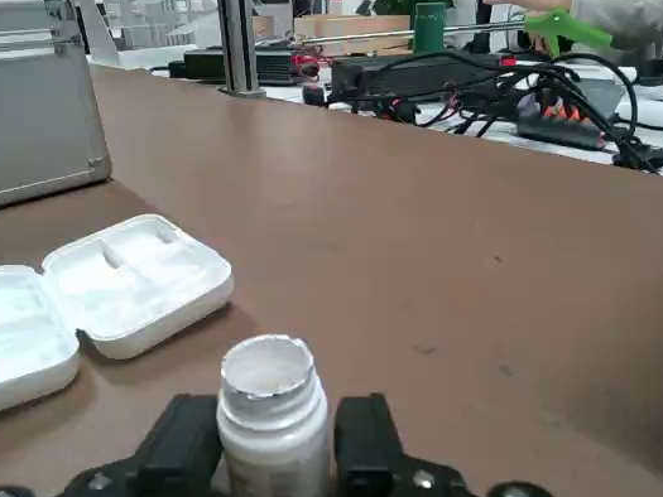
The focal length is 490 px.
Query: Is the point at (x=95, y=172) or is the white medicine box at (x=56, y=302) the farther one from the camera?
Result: The point at (x=95, y=172).
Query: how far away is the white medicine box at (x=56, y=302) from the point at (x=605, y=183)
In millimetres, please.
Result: 413 mm.
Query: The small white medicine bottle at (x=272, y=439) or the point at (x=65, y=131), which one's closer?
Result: The small white medicine bottle at (x=272, y=439).
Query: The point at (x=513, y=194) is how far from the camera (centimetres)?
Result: 39.4 cm.
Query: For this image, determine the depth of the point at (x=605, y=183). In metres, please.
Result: 0.414 m.
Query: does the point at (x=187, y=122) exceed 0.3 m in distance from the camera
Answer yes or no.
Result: Yes.
